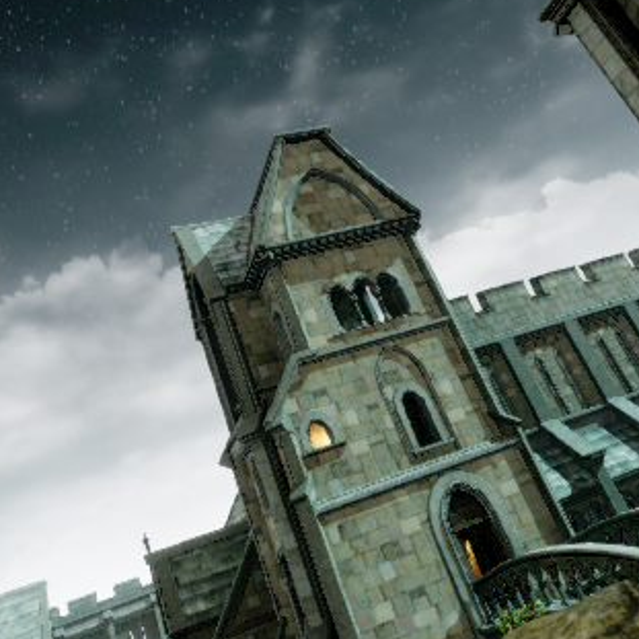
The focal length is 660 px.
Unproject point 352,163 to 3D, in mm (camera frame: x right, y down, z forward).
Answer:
(1145, -6237, 25439)

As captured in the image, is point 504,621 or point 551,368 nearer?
point 504,621

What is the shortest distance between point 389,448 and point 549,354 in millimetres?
9683

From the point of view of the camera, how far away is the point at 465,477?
22.2 m

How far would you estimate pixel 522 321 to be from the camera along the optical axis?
28.3 meters

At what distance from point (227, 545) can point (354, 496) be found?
488 inches

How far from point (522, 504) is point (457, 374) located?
14.4 feet

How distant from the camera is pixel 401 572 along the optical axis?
67.8 ft

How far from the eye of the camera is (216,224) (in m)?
28.2

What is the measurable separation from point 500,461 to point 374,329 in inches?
225

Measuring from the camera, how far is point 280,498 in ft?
74.1

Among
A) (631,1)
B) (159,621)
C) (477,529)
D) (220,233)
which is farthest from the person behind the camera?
(159,621)

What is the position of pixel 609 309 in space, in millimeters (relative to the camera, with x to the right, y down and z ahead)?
(12014, -720, 29736)

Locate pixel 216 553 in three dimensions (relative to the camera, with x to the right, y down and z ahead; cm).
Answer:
(-485, 1021, 3071)

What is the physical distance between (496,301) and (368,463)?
10178mm

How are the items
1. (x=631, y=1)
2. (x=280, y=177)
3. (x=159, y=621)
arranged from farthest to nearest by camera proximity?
(x=159, y=621) > (x=280, y=177) > (x=631, y=1)

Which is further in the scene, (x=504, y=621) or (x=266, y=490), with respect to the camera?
(x=266, y=490)

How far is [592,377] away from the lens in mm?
28197

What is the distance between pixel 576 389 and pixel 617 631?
22.3 meters

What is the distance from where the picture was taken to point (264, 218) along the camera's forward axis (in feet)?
76.5

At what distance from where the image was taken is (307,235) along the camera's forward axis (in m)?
24.4

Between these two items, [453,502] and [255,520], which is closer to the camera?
[453,502]

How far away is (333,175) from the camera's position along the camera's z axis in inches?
998
